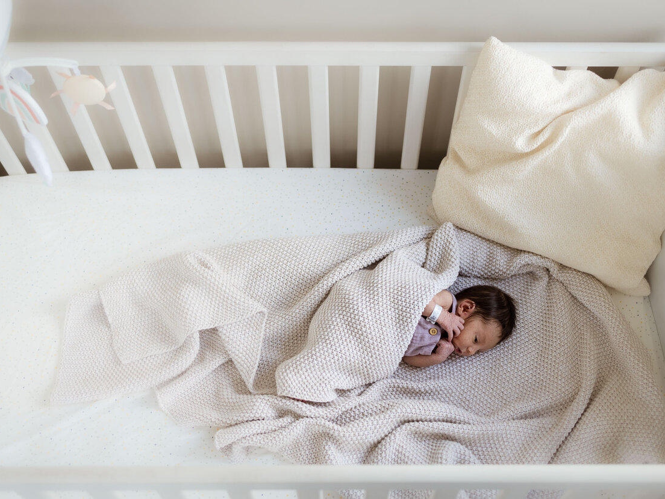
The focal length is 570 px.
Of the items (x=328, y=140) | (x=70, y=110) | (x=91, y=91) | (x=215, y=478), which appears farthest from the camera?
(x=328, y=140)

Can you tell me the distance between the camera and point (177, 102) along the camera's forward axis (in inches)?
50.9

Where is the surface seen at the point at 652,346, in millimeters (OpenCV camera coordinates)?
(645, 196, 1155)

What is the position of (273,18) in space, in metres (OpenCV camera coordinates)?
(-0.13, -0.50, 1.25)

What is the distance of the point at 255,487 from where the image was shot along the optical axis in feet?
2.37

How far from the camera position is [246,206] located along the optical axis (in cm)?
140

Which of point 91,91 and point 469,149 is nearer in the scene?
point 91,91

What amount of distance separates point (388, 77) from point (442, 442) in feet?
2.72

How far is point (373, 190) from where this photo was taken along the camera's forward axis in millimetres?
1417

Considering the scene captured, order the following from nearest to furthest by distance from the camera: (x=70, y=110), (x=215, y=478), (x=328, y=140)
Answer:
(x=215, y=478) → (x=70, y=110) → (x=328, y=140)

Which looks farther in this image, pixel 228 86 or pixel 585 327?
pixel 228 86

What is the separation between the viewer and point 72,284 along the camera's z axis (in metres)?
1.30

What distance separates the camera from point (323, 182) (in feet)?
4.69

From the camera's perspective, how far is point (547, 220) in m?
1.19

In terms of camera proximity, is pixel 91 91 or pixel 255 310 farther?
pixel 255 310

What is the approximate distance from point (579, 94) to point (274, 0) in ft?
2.16

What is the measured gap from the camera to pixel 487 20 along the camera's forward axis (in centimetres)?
124

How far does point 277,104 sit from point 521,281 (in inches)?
26.4

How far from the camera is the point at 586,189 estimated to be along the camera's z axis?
45.2 inches

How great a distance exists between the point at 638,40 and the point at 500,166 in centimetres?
44

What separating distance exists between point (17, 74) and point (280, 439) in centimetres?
76

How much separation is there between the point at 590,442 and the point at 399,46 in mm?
840

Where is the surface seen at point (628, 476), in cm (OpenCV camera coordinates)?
(36, 28, 70)
